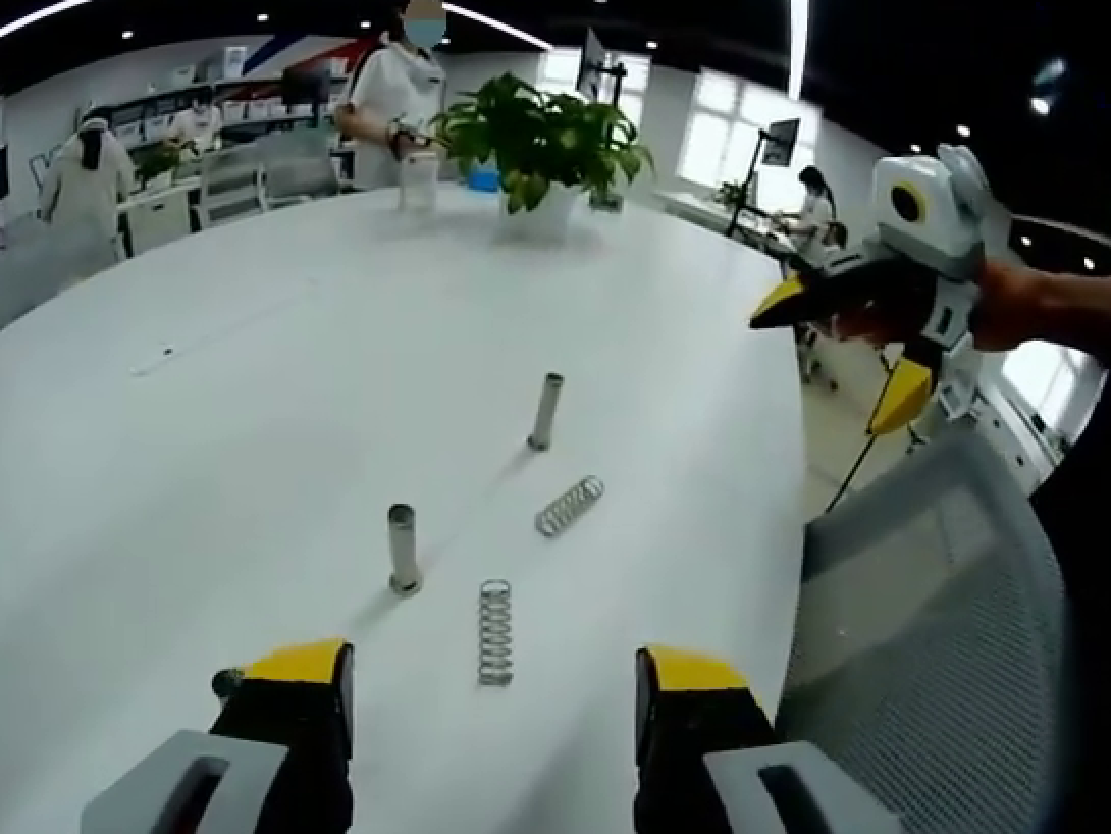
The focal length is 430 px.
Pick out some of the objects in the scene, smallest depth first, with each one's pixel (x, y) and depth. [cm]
- metal cylinder: [227, 682], 10.8 cm
- metal spring: [496, 667], 18.5 cm
- metal cylinder: [404, 576], 20.0 cm
- metal spring: [559, 514], 25.6 cm
- metal cylinder: [539, 439], 30.0 cm
- green potted plant: [547, 149], 58.6 cm
- black computer monitor: [781, 137], 163.8 cm
- gray mesh chair: [298, 166], 170.5 cm
- gray mesh chair: [231, 178], 192.3 cm
- green potted plant: [730, 194], 292.9 cm

